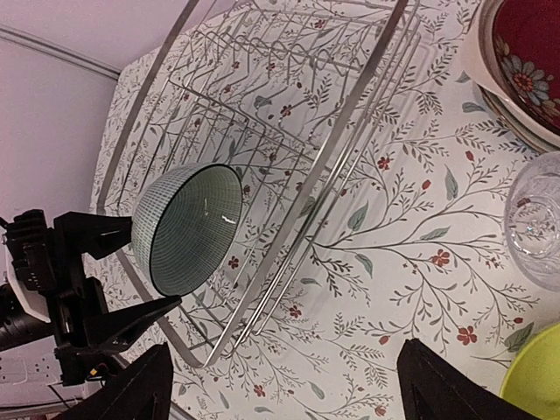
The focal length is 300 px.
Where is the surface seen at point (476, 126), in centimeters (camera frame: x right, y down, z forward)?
(18.1, -7.6, 22.9)

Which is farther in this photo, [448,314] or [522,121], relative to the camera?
[448,314]

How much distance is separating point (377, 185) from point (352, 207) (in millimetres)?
34

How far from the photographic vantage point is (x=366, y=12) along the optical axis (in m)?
0.305

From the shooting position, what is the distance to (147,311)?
7.79 inches

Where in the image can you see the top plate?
(529, 61)

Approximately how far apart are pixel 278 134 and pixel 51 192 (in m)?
0.678

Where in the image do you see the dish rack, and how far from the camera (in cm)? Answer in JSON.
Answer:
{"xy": [263, 97], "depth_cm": 38.0}

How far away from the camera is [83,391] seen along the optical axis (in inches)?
25.56

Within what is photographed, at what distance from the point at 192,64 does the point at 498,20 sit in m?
0.485

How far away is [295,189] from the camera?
33.3cm

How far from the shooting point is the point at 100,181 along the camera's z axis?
674 mm

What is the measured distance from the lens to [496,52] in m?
0.176

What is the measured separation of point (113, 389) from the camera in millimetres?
61

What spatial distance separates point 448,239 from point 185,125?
1.395ft

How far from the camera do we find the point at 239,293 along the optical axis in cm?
36.0

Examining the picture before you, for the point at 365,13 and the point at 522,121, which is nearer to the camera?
the point at 522,121

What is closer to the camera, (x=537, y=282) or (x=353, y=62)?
(x=537, y=282)

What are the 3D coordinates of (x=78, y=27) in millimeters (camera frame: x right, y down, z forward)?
(-486, -433, 509)
